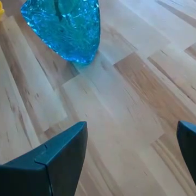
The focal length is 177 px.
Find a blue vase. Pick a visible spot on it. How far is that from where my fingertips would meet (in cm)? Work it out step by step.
Where the fingertips would meet: pixel (135, 128), depth ~ 10.9 cm
Blue vase: pixel (64, 28), depth ~ 19.8 cm
Ahead = object depth - fingertip depth = 19.8 - 10.9 = 8.9 cm
Right of the fingertips ~ -7.1 cm
Down from the fingertips ~ -9.8 cm
Distance = sqrt(ahead**2 + right**2 + down**2) = sqrt(8.9**2 + (-7.1)**2 + (-9.8)**2) = 15.0 cm
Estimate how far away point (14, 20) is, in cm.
34.6
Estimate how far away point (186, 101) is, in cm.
20.9
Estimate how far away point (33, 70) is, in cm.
27.2
